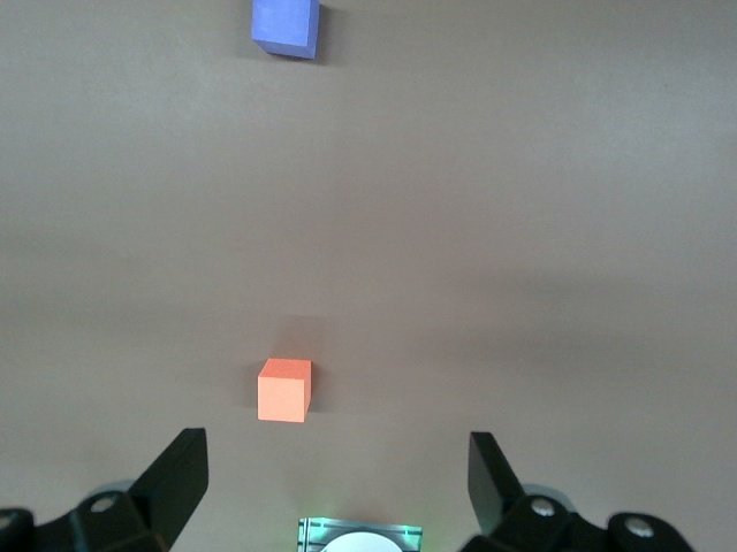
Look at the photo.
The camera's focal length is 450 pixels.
A string stretched from point 709,467 to point 142,223 would measure 89.2 cm.
A string stretched from point 167,403 to point 181,148 would measure 36.4 cm.
A string stretched from point 513,491 to point 218,102 would measure 55.2 cm.
